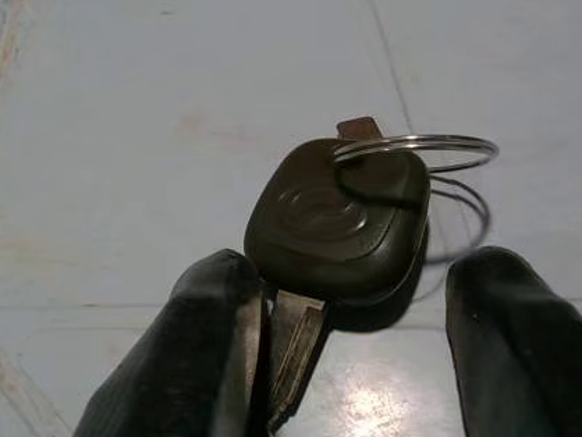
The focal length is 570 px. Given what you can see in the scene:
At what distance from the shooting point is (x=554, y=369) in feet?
0.219

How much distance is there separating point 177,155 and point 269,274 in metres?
0.042

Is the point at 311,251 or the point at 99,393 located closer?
the point at 99,393

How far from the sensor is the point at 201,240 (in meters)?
0.116

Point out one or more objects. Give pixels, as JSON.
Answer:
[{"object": "thin silver ring", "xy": [426, 141]}]

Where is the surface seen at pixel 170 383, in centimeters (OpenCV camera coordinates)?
(-1.4, 1.9, 6.4)

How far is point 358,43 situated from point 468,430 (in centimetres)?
9.7

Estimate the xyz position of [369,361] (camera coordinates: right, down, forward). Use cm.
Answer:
(1.4, 2.5, 9.9)

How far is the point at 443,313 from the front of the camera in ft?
0.335

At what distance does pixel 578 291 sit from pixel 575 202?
0.062ft

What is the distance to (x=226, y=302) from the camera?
0.277 ft

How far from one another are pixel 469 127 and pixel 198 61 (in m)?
0.071

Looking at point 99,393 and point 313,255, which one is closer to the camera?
point 99,393

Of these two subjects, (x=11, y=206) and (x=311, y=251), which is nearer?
(x=311, y=251)

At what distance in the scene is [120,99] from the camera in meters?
0.146

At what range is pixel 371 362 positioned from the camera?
0.324 feet

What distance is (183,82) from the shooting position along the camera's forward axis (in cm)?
14.5

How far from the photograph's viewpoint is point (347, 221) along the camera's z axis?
10.6cm
